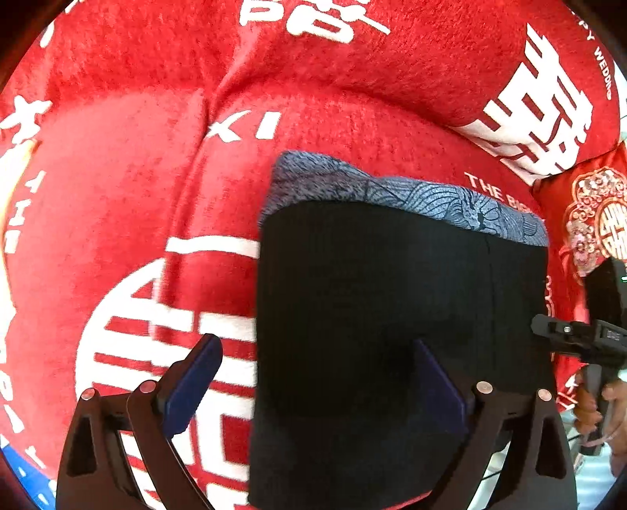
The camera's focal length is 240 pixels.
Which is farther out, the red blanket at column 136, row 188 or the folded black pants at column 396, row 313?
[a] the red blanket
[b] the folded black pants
a
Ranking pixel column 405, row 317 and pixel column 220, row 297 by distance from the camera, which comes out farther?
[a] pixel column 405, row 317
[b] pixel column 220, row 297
b
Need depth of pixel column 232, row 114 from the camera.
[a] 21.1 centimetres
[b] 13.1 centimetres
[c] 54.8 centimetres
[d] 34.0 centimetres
a
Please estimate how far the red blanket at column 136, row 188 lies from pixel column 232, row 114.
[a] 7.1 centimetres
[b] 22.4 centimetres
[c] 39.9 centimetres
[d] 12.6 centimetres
d
